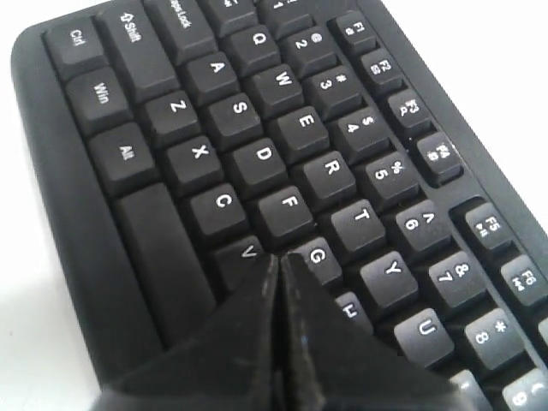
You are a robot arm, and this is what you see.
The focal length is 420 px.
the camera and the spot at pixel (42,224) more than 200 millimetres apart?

No.

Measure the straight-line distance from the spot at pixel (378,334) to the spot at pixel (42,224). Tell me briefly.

About 116 millimetres apart.

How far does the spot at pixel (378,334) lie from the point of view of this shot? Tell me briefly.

126 millimetres.

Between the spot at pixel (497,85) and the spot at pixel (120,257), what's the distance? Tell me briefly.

The distance is about 169 millimetres.

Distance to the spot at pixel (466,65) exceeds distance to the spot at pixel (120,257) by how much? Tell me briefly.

By about 58 millimetres.

